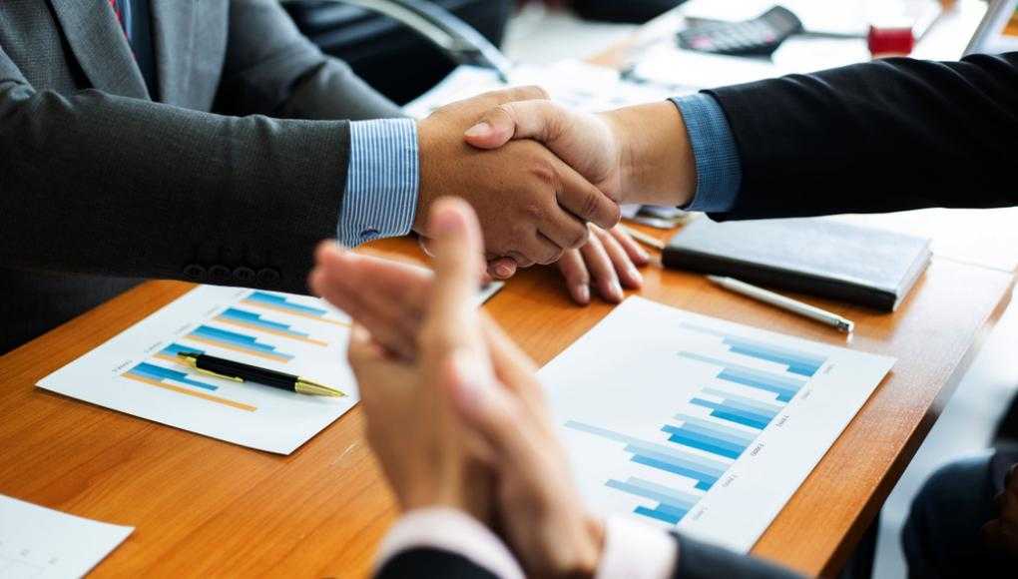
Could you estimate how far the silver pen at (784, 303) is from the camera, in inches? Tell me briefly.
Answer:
The depth of the silver pen at (784, 303) is 54.2 inches.
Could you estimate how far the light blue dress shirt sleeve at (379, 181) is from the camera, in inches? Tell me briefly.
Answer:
The depth of the light blue dress shirt sleeve at (379, 181) is 52.1 inches.
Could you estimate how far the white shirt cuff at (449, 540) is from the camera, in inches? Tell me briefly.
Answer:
The depth of the white shirt cuff at (449, 540) is 35.4 inches.
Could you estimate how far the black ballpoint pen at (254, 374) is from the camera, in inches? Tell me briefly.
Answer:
The depth of the black ballpoint pen at (254, 374) is 49.5 inches.
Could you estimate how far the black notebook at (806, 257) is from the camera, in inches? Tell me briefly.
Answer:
The depth of the black notebook at (806, 257) is 56.5 inches.
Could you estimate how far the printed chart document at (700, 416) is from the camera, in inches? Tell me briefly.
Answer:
The depth of the printed chart document at (700, 416) is 48.1 inches.
